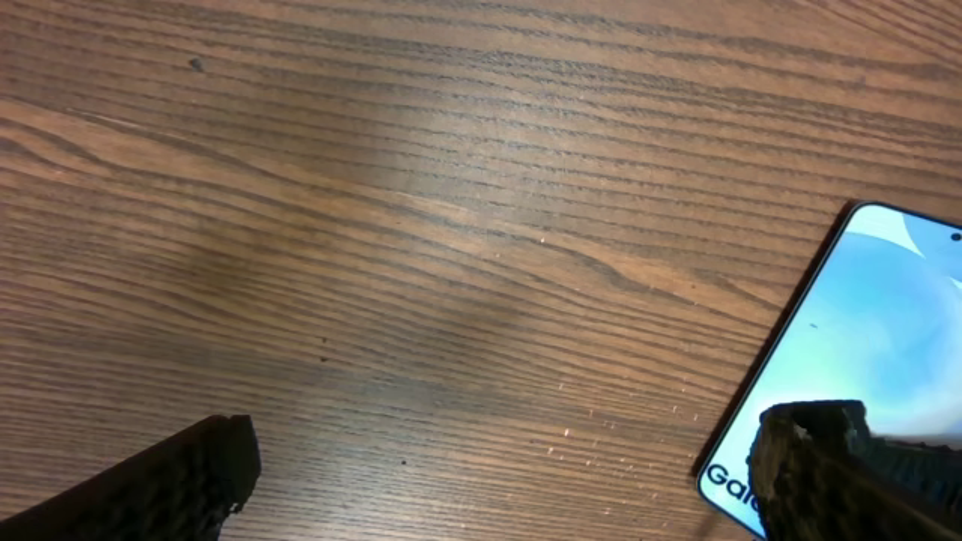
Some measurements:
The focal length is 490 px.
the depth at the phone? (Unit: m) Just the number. 0.227
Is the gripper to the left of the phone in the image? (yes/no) yes
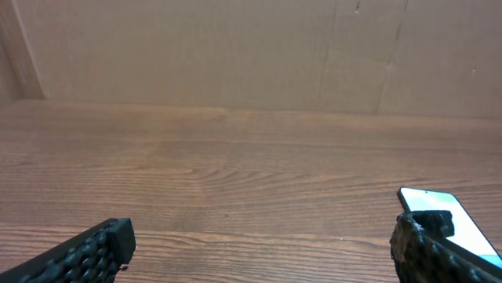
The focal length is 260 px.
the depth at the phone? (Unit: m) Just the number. 0.348
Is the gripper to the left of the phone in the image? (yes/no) yes
